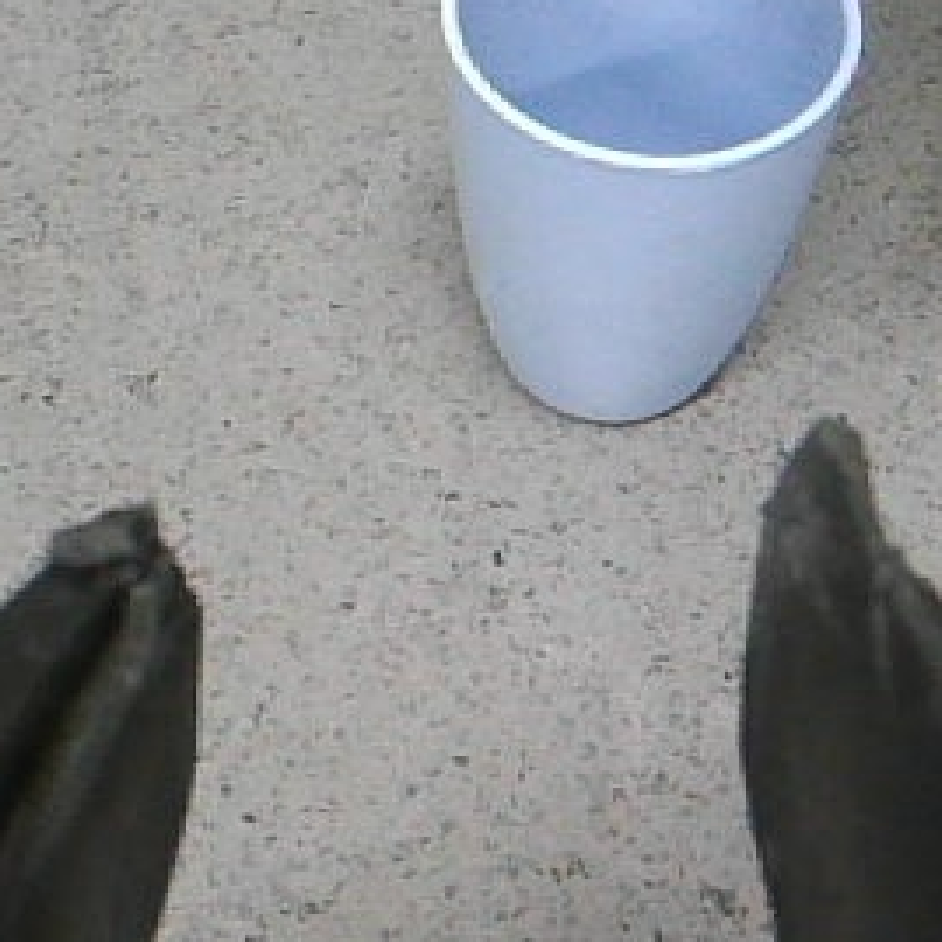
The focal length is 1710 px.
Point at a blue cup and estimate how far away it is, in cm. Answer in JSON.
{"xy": [653, 29], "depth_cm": 36.7}
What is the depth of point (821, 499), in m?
0.113
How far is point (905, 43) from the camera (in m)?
0.464
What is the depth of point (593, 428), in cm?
38.6
